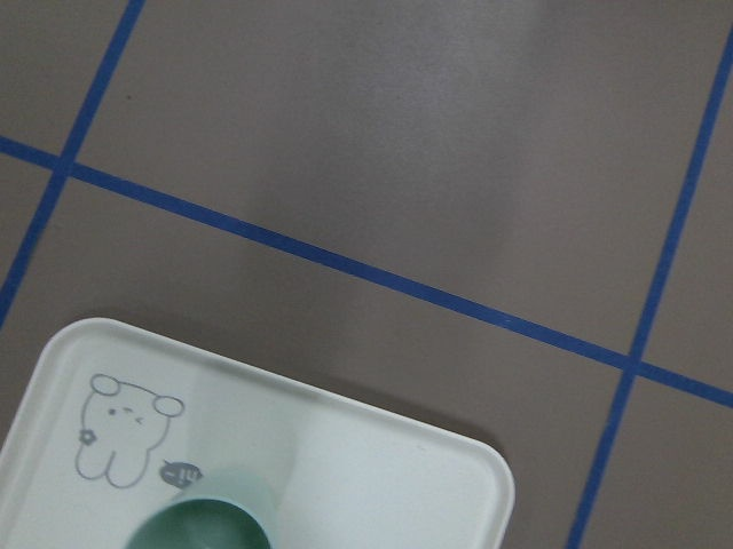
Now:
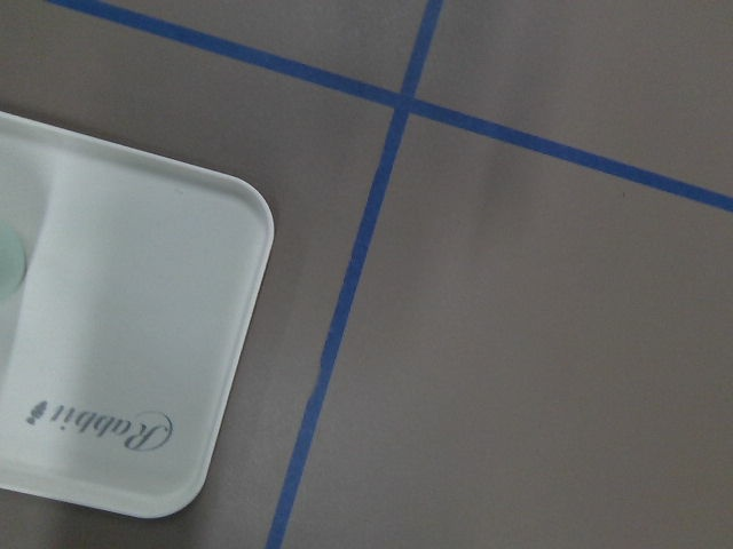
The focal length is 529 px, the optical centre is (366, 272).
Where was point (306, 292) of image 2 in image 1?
out of view
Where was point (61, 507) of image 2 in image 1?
out of view
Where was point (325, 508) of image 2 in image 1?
out of view
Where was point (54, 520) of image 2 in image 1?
out of view
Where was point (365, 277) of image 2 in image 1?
out of view
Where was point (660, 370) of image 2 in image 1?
out of view
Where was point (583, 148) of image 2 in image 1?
out of view
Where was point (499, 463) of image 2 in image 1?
out of view
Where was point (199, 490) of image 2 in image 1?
out of view
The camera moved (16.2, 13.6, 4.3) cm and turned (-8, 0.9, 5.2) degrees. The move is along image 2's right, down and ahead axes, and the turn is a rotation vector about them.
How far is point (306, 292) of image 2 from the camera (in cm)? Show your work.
In image 1: out of view, so can't triangulate
Estimated depth ≈ 34.1 cm
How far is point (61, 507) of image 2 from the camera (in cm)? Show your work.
In image 1: out of view, so can't triangulate
Estimated depth ≈ 33.3 cm
